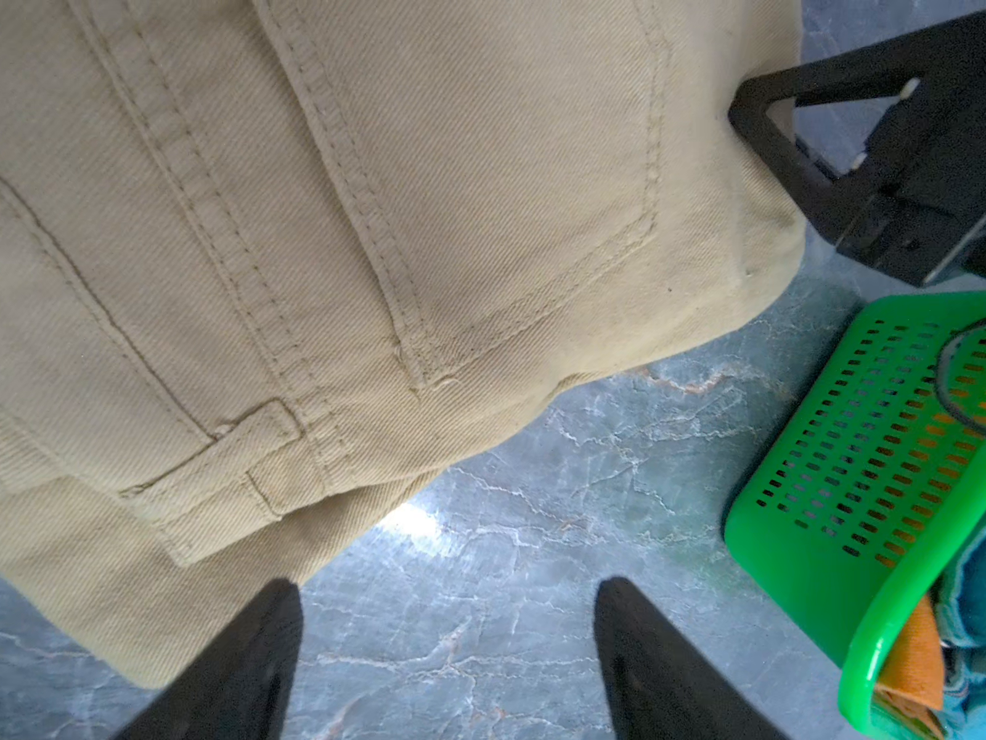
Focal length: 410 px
Input: fingertip offset to the tan cloth at <245, 253> in gripper frame?
a: right: 5.2 cm / up: 6.2 cm / forward: 5.2 cm b: left: 5.2 cm / up: 6.2 cm / forward: 5.2 cm c: left: 5.2 cm / down: 6.2 cm / forward: 5.2 cm d: right: 5.2 cm / down: 6.2 cm / forward: 5.2 cm
Output: b
Input: Compute the lateral displacement of the basket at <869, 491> from the center of the fingertips.
a: left: 24.0 cm b: right: 24.0 cm
Output: b
Input: Along the gripper's forward direction, how far do the fingertips have left to the basket?
a: 17.3 cm b: 26.9 cm c: 41.8 cm d: 11.2 cm
Output: d
